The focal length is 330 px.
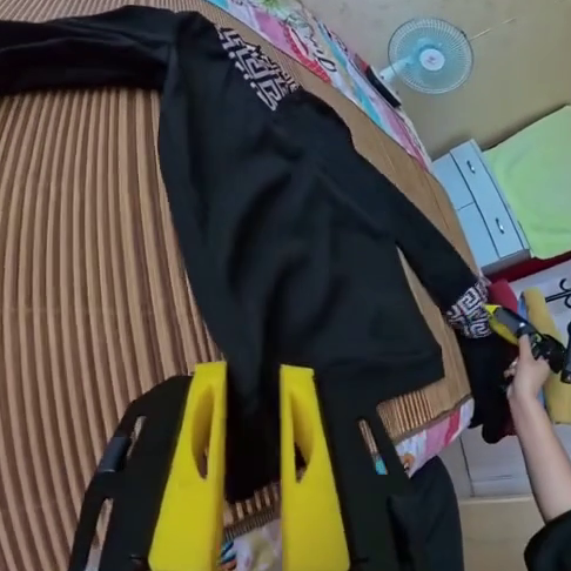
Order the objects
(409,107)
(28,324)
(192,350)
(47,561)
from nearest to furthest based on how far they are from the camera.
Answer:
(47,561), (28,324), (192,350), (409,107)

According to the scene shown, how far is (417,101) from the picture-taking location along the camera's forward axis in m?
1.830

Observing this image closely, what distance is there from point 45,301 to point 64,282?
0.015 m

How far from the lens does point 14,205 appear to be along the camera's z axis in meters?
0.151

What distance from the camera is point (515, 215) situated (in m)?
1.942

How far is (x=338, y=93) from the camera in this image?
815 millimetres

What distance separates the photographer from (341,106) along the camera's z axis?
2.476 ft

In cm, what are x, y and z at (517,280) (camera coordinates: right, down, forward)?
(164.6, -13.0, 208.6)

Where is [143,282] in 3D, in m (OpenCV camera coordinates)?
(-0.083, -0.004, 0.187)

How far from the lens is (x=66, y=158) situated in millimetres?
186

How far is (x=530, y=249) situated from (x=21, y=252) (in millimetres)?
2453

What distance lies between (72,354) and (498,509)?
6.416 feet

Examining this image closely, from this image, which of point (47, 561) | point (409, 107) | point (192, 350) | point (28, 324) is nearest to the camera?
point (47, 561)

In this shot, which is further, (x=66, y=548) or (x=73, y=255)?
(x=73, y=255)

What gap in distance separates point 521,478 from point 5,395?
286.0 centimetres

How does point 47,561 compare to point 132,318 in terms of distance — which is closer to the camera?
point 47,561

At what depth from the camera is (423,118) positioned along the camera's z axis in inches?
76.72

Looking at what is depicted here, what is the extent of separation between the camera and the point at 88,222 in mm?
178

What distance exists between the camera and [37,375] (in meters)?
0.125

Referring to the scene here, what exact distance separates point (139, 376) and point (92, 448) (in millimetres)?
45

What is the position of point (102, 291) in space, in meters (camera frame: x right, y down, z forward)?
(-0.099, 0.000, 0.167)
